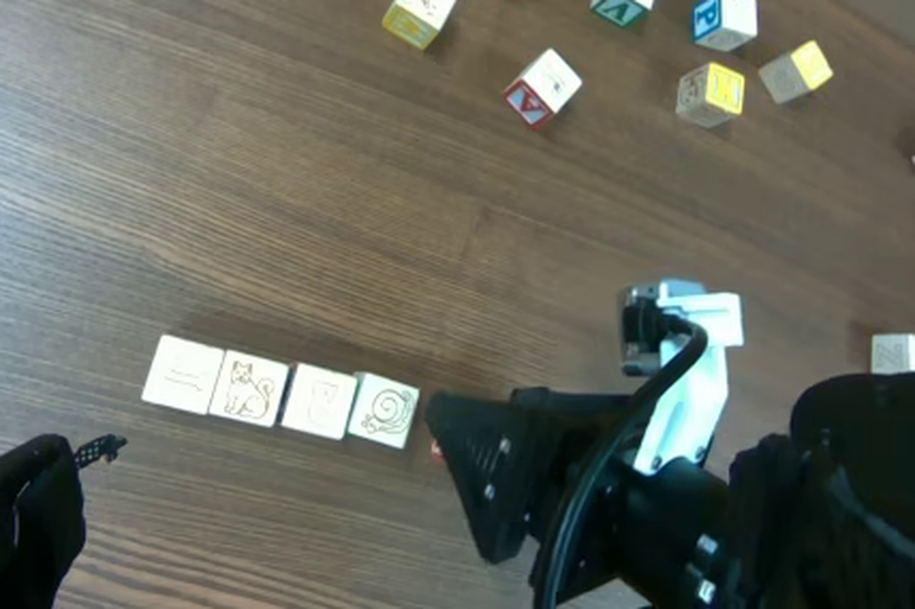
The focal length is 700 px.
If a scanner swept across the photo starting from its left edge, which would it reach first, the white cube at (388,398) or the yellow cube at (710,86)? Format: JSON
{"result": "the white cube"}
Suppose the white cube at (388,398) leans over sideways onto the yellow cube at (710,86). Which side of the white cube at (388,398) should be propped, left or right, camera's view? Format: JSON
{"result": "right"}
